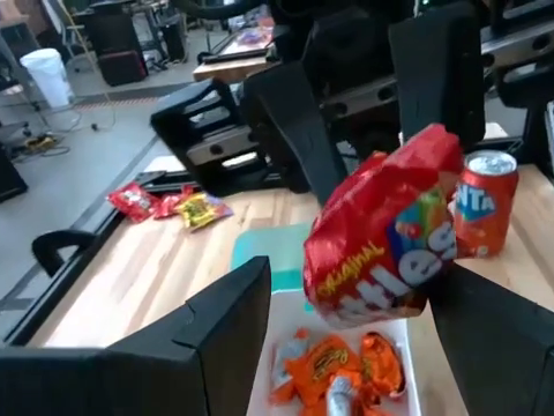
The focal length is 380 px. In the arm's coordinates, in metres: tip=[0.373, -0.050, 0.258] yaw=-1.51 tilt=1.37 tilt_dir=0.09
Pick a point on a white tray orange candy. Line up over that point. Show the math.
White tray orange candy: pixel (335, 370)
Going straight down, the gripper lands at: (354, 276)
Offset right in the picture: about -0.028 m
Offset up in the picture: about 0.133 m (measured parallel to the ground, though from here the point appears below the landing spot)
Picture right, in the arm's axes = (cos(yaw), sin(yaw)) = (cos(-1.51), sin(-1.51)) = (0.061, -0.998)
Picture up, in the arm's axes = (-sin(yaw), cos(yaw)) = (0.998, 0.061)
Move = offset right * picture right + offset up * picture up = -0.028 * (0.061, -0.998) + 0.133 * (0.998, 0.061) = (0.131, 0.036) m
Goal = tip + move = (0.373, -0.050) + (0.131, 0.036) = (0.504, -0.014) m
Distance to move = sqrt(0.131^2 + 0.036^2) = 0.136 m
Lined up already (within 0.02 m)? 0.136 >= 0.02, so no
